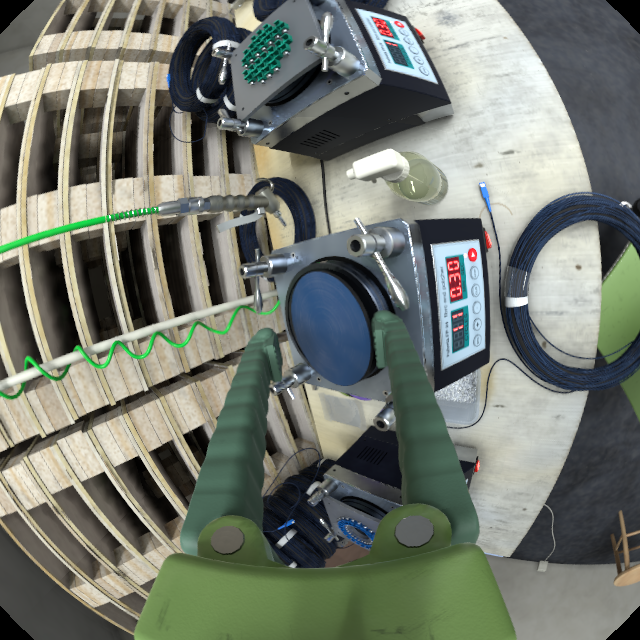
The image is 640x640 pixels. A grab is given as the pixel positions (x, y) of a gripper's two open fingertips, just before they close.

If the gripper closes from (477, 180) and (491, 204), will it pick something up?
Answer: No

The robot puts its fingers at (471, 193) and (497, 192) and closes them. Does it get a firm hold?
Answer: Yes

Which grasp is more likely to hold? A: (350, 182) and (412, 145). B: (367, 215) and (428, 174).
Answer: A

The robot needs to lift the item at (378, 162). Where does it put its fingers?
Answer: [[366, 197], [405, 139]]

